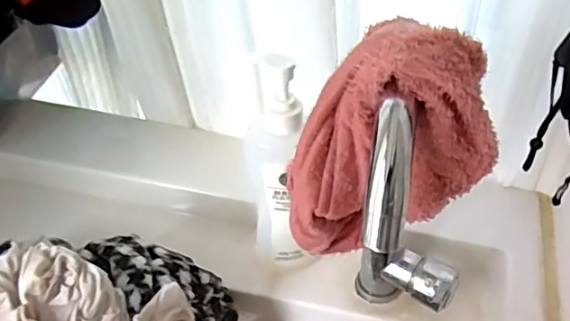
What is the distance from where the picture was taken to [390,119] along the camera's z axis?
0.923 ft

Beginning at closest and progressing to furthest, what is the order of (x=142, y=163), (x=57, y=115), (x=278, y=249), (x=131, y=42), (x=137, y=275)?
(x=137, y=275) → (x=278, y=249) → (x=131, y=42) → (x=57, y=115) → (x=142, y=163)

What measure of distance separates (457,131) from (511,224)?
31.4cm

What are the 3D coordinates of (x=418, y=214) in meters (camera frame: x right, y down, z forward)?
(0.081, 0.033, 0.327)

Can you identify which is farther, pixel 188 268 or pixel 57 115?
pixel 57 115

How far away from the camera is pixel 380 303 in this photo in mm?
530

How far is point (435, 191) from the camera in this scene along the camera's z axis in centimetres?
31.0

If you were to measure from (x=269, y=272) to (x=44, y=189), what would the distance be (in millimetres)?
286

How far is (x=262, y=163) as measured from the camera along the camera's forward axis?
48.2 cm

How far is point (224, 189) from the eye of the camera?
844 mm

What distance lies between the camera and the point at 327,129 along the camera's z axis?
0.326 m

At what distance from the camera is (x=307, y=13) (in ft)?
1.712

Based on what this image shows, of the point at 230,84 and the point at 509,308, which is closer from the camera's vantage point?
the point at 509,308

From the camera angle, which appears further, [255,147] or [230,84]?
[230,84]

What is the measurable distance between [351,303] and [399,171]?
0.292 m

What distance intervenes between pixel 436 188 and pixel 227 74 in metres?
0.357

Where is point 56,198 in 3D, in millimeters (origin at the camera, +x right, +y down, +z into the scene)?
(-252, 45, 674)

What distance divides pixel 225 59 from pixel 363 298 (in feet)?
0.933

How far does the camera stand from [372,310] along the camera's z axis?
1.732 ft

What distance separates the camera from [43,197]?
2.204 ft

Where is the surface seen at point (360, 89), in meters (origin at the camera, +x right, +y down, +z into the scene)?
(0.040, -0.037, 0.288)

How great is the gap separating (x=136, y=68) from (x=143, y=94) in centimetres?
3.7

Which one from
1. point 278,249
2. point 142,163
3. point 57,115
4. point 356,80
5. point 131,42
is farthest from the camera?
point 142,163
